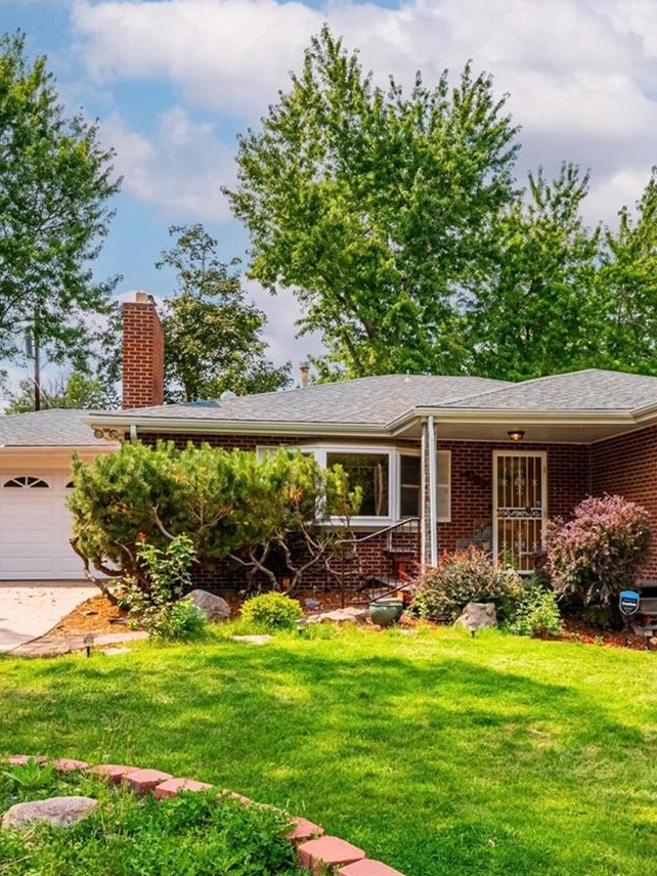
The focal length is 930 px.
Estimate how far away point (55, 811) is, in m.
3.641
